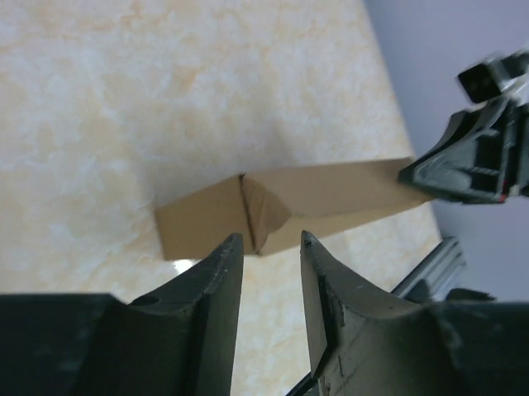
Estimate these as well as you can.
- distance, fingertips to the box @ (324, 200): 4.0 inches.
